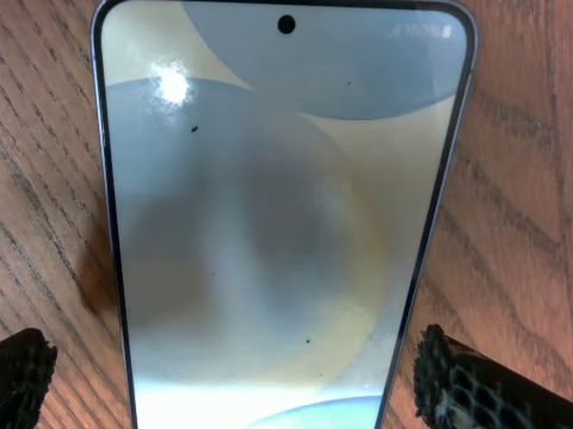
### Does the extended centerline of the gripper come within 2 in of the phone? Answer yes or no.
yes

